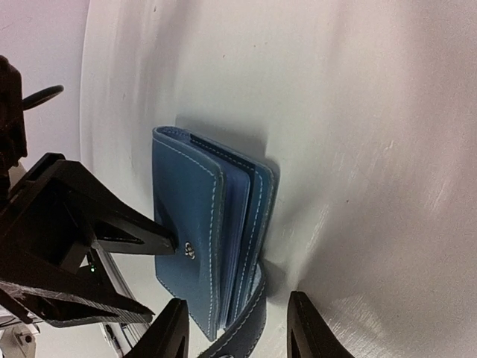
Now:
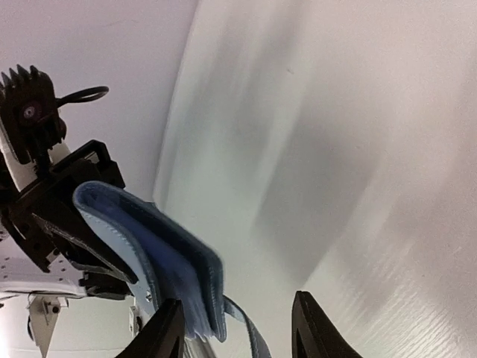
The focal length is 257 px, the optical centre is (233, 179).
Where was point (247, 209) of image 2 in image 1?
[143, 177]
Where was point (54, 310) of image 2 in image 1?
[27, 340]
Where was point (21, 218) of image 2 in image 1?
moved
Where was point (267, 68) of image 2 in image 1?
[139, 18]
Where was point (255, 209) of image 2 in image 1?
[148, 175]
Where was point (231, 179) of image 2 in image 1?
[126, 149]
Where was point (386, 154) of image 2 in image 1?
[255, 49]
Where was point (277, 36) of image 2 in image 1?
out of view
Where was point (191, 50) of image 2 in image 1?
[89, 33]
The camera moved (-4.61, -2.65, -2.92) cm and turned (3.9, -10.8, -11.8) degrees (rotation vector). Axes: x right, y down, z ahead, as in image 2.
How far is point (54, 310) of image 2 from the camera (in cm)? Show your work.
Match in image 1: (27, 340)
Lens distortion: too large to triangulate
Depth by eye ≈ 66.5 cm
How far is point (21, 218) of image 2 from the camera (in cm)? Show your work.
Match in image 1: it moved, so can't triangulate
Depth by eye ≈ 12.8 cm
